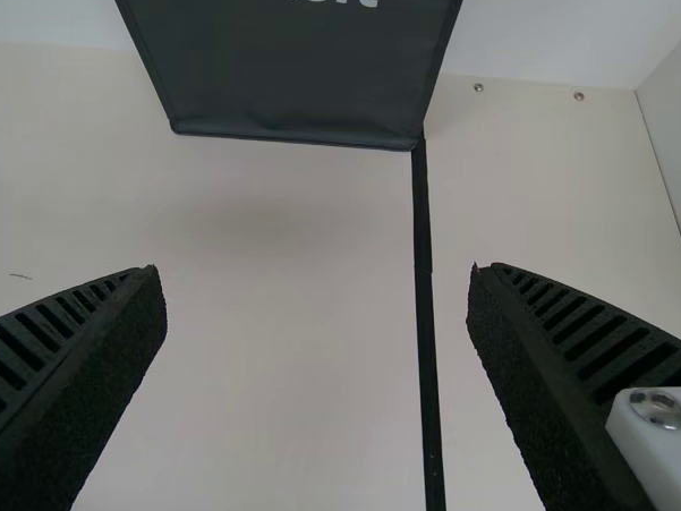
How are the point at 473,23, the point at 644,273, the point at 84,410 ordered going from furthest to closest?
the point at 473,23
the point at 644,273
the point at 84,410

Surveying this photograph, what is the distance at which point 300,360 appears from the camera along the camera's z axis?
16.89 inches

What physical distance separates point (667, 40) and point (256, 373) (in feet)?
2.06

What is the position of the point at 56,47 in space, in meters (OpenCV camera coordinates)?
(-0.369, -0.271, 0.574)

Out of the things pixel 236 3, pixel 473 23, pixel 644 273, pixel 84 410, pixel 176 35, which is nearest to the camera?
pixel 84 410

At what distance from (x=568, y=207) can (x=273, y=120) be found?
0.36 metres

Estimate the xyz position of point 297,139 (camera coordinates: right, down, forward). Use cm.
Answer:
(-5.1, -13.8, 52.9)

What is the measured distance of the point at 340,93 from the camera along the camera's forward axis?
47.1 cm

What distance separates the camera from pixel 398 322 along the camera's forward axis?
45.0cm

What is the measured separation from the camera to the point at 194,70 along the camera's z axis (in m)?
0.45

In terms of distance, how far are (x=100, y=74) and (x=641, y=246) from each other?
0.69m

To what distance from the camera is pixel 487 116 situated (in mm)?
569

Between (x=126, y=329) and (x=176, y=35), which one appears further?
(x=176, y=35)

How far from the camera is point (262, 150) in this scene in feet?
1.73

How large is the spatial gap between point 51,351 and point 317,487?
1.175ft

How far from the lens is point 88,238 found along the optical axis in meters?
0.47

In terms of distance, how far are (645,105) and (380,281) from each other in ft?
1.48

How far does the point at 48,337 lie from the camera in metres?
0.08

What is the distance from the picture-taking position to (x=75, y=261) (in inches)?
18.01

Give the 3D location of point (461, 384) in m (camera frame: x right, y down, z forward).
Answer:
(0.117, 0.125, 0.428)

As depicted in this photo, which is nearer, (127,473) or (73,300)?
(73,300)

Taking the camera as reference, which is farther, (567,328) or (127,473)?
(127,473)

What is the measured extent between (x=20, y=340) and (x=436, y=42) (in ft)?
1.38
